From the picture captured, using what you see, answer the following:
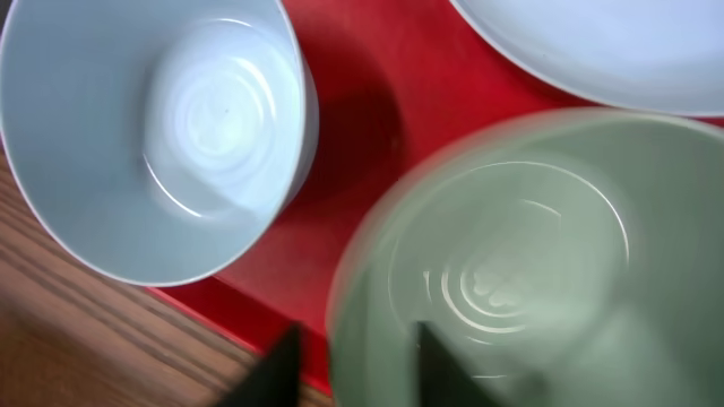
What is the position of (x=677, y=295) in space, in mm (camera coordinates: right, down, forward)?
(99, 29, 113)

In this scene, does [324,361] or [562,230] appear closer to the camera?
[562,230]

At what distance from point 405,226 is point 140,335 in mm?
155

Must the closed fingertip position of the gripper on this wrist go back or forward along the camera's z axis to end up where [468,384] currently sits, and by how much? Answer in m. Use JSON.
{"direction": "back", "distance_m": 0.033}

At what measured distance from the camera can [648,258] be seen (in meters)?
0.120

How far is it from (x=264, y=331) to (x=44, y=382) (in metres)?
0.159

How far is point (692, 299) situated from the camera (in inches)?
4.30

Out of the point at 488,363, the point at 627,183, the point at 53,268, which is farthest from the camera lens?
the point at 53,268

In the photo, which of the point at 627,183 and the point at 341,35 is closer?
the point at 627,183

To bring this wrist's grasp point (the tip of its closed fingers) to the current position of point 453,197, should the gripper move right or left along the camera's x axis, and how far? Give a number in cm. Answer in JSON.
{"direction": "right", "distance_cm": 3.5}

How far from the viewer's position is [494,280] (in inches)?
5.41

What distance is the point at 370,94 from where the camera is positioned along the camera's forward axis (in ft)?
0.484

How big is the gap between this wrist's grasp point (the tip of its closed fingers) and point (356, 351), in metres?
0.035

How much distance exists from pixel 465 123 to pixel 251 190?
9.2 centimetres

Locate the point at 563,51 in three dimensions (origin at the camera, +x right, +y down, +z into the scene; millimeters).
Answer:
(71, -52, 125)

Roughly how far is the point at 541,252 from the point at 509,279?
0.049 ft

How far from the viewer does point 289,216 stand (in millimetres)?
161

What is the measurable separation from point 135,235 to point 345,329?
0.092 metres

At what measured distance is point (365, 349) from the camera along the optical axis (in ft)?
0.420

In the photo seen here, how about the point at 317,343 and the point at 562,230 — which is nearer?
the point at 562,230

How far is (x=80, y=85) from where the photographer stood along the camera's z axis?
0.480 ft

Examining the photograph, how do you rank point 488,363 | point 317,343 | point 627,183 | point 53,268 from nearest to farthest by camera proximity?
point 627,183, point 488,363, point 317,343, point 53,268

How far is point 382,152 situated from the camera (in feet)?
0.489

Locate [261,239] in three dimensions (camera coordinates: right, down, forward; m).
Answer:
(-0.044, 0.017, 0.166)

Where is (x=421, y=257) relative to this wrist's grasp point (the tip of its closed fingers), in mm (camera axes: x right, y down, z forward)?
(24, -14, 44)

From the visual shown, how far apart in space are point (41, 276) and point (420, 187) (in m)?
0.215

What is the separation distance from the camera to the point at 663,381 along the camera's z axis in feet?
0.377
